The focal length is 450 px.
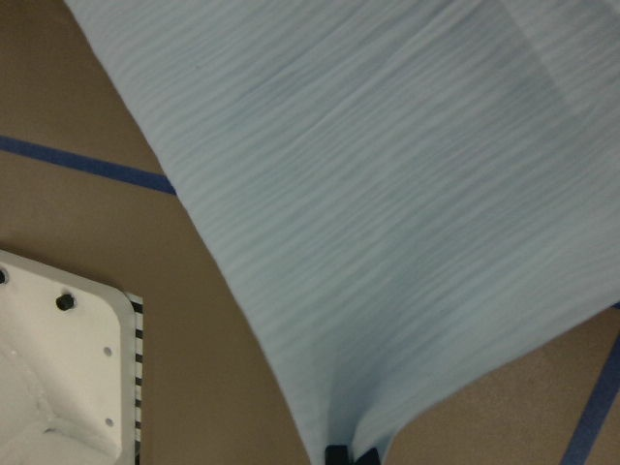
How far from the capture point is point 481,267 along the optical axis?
0.647 ft

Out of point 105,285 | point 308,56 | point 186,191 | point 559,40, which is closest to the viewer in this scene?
point 559,40

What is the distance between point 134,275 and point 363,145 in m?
0.176

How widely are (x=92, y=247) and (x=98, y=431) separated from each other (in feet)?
0.504

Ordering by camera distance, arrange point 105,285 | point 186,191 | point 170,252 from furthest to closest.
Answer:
point 105,285 > point 170,252 > point 186,191

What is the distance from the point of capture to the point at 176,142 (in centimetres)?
24.1

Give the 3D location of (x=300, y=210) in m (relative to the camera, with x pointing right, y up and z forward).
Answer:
(-0.005, 0.010, 0.222)

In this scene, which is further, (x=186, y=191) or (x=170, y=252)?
(x=170, y=252)

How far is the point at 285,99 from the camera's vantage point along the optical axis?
0.221m

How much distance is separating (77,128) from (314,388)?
0.682 feet

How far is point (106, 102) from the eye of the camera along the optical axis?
0.259 m

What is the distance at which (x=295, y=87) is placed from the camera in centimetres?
21.9

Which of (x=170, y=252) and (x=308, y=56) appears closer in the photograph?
(x=308, y=56)

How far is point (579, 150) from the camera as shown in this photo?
0.620 feet

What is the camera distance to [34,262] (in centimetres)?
32.5

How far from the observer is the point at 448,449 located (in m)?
0.242

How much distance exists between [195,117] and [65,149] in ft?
0.344

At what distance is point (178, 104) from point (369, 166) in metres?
0.108

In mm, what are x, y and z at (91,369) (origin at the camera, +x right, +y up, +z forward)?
(-161, -102, 328)

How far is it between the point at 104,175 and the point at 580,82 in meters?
0.258

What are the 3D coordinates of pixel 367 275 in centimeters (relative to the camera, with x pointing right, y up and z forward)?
(2.7, -2.1, 21.3)

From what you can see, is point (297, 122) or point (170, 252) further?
point (170, 252)

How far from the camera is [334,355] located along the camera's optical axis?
0.219 m
